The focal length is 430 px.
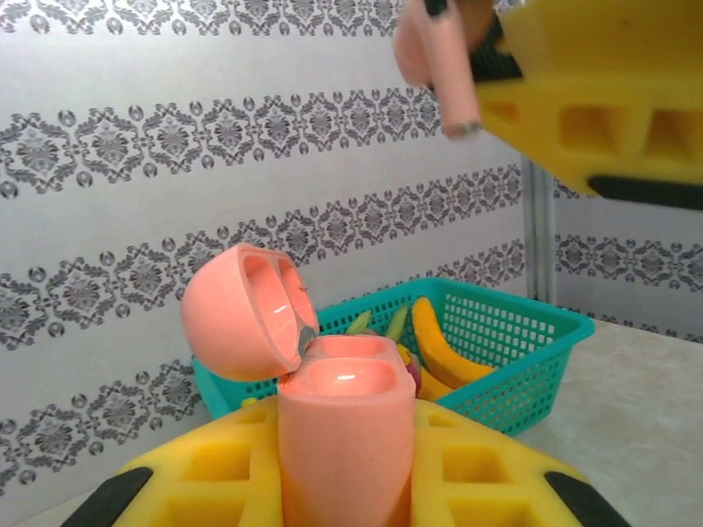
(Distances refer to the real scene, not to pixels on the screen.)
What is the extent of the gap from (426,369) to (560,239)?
1.378 feet

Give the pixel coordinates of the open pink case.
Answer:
[330,384]

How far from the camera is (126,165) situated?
1.397 ft

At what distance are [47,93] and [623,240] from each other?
76.4 cm

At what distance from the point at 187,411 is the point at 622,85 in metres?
0.516

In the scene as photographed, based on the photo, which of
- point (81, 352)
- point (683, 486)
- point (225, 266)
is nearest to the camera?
point (225, 266)

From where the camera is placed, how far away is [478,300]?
54.0 centimetres

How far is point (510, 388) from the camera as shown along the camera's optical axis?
377 millimetres

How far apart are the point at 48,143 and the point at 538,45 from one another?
44.5 cm

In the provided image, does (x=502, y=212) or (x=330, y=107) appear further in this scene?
(x=502, y=212)

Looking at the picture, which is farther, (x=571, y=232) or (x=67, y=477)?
(x=571, y=232)

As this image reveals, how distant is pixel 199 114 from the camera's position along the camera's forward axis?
0.456 metres

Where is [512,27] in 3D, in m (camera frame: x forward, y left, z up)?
(0.077, -0.030, 0.043)

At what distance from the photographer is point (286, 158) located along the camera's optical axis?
516mm

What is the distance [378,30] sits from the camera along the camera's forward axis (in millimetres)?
560

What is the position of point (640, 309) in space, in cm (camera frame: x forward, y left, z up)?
(66.7, -46.3, -6.5)

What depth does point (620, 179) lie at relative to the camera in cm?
7.8

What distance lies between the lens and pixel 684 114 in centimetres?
6.7
